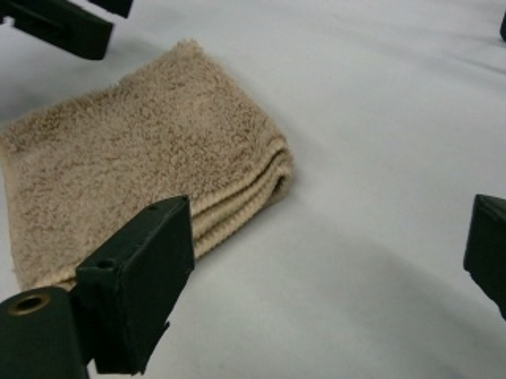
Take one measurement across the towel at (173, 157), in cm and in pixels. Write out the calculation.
Physical span: about 13.4 cm
Opposite edges: (9, 234), (266, 114)
Span in pixels = sqrt((266 - 9)^2 + (234 - 114)^2) = 284 px
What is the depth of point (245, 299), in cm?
13.9
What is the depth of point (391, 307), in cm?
12.8
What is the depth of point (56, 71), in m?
0.26
